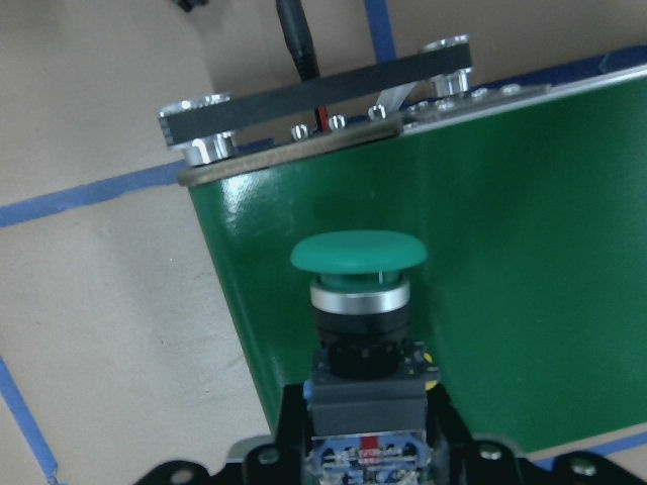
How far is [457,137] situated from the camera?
0.539ft

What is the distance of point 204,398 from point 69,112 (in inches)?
6.55

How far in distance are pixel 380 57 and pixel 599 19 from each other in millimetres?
109

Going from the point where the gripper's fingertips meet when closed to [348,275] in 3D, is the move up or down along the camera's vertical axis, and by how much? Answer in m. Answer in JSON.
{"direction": "up", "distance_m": 0.049}

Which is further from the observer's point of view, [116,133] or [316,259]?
[116,133]

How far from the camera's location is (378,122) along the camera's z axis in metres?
0.16

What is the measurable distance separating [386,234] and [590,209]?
9.7 centimetres

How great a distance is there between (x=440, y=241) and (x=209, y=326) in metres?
0.14

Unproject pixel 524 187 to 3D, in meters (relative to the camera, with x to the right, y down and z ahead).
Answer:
(0.073, -0.021, 0.173)

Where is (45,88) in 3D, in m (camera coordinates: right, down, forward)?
(-0.129, -0.072, 0.215)

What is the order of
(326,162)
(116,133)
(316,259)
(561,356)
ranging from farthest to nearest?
(116,133)
(561,356)
(326,162)
(316,259)

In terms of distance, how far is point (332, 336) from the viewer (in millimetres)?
129

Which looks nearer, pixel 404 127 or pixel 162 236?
pixel 404 127

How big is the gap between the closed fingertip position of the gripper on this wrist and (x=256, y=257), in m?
0.07

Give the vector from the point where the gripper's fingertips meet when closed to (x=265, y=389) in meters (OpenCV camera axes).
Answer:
(-0.037, 0.002, 0.031)

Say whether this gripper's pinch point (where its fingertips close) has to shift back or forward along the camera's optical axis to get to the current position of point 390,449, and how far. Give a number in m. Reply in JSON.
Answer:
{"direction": "back", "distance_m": 0.030}

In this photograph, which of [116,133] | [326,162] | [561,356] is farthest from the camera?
[116,133]

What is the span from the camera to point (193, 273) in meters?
0.25

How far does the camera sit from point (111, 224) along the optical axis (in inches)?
9.28

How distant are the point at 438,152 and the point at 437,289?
0.173 ft

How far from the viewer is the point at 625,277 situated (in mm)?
188

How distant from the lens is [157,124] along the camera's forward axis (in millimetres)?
223

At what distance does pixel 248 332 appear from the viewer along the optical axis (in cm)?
18.1

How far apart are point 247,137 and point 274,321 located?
0.10 metres

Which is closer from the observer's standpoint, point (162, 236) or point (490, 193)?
point (490, 193)

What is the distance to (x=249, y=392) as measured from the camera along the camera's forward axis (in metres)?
0.27

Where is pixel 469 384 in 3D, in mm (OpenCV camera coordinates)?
(59, 58, 195)
